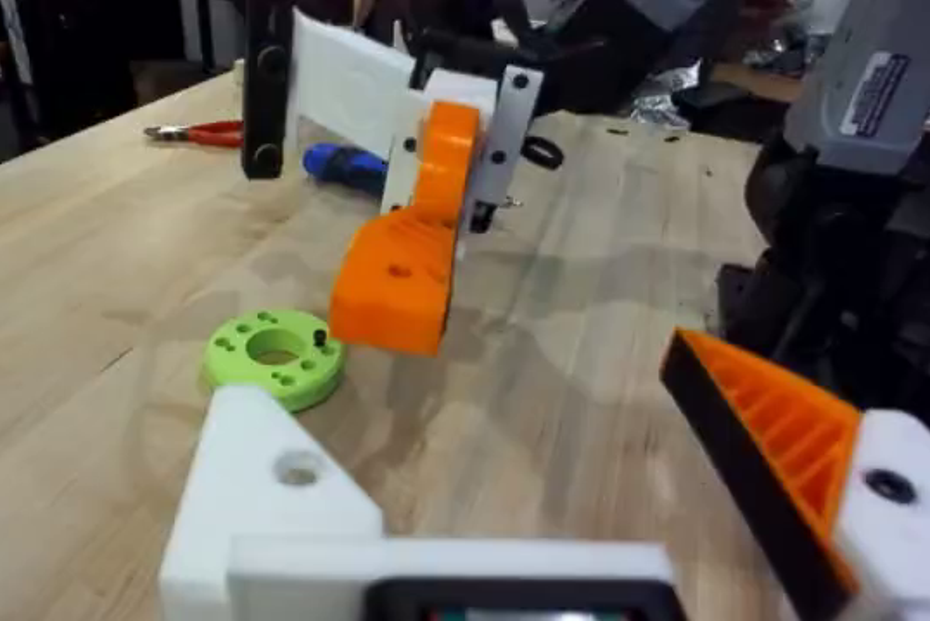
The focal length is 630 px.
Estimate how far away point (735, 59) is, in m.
1.651
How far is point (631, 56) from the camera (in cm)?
34.9
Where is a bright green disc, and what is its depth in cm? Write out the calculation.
Position in the image: (265, 353)
Opposite edges: (213, 335), (339, 375)
Span in pixels = √((339 - 213)² + (375 - 335)²) = 132 px
Physical span ≈ 8.9 cm
Distance from the camera = focal length × physical span / span in pixels = 630 × 8.9 / 132 = 42.5 cm
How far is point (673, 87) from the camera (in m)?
1.450
